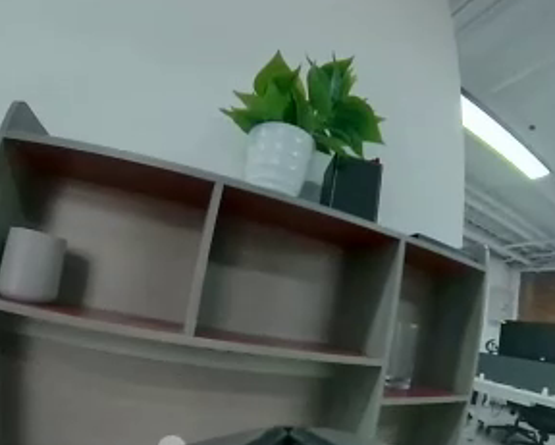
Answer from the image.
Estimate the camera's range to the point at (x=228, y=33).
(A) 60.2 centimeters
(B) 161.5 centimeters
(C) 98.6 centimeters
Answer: A
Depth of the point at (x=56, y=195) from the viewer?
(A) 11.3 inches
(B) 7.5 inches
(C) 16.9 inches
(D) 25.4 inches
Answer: C
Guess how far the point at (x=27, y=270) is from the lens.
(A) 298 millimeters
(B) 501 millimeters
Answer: A
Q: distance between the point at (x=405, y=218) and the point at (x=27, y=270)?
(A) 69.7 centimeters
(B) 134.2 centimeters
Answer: A
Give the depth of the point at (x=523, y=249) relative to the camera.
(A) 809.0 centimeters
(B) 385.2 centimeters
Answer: B
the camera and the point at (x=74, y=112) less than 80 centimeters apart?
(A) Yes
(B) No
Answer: A
